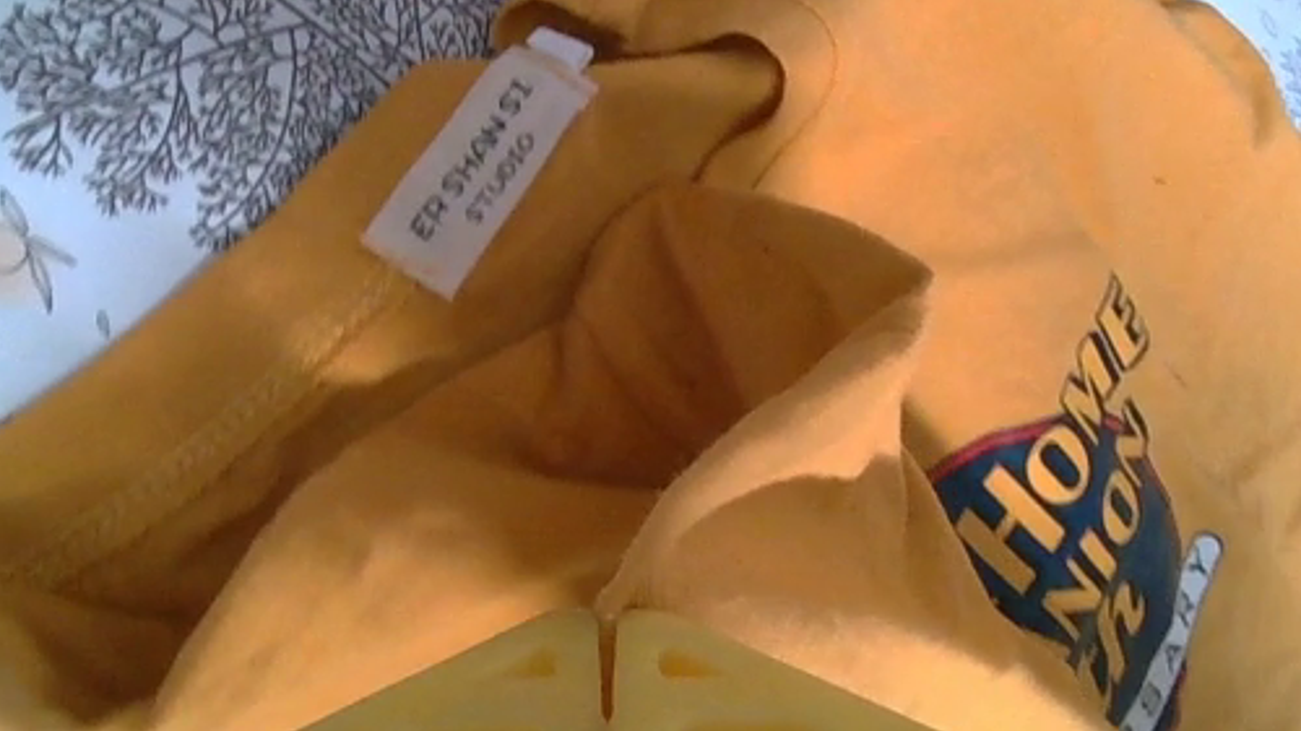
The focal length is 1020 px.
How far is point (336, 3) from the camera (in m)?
0.165
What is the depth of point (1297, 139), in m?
0.289
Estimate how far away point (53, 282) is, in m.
0.145
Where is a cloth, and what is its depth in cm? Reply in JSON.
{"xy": [961, 308], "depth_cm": 23.3}
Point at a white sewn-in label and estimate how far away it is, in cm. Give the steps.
Pixel: (469, 178)
Edges: (403, 272), (566, 39)
Size in the image = √((566 - 403)² + (272 - 39)²) = 284 px
Physical size ≈ 4.5 cm
Depth = focal length · physical size / size in the image = 1020 · 4.5 / 284 = 16.2 cm
